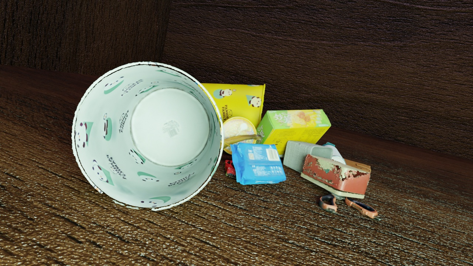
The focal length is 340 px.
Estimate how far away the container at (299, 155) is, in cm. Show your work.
Opposite edges: (285, 149), (331, 158)
Real size ≈ 13.9 cm
Apparent size = √((331 − 285)² + (158 − 149)²) = 47 px
Distance from the camera = focal length × real size / apparent size = 340 × 13.9 / 47 = 100.6 cm
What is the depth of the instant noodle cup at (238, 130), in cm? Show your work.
Opposite edges: (231, 117), (231, 154)
Real size ≈ 11.7 cm
Apparent size = 154 − 117 = 37 px
Distance from the camera = focal length × real size / apparent size = 340 × 11.7 / 37 = 107.5 cm
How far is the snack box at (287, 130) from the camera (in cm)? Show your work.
Opposite edges: (256, 128), (330, 126)
Real size ≈ 23.3 cm
Apparent size = √((330 − 256)² + (128 − 126)²) = 74 px
Distance from the camera = focal length × real size / apparent size = 340 × 23.3 / 74 = 107.1 cm
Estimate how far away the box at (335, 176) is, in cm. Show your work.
Opposite edges: (302, 166), (368, 183)
Real size ≈ 16.8 cm
Apparent size = √((368 − 302)² + (183 − 166)²) = 68 px
Distance from the camera = focal length × real size / apparent size = 340 × 16.8 / 68 = 84.0 cm
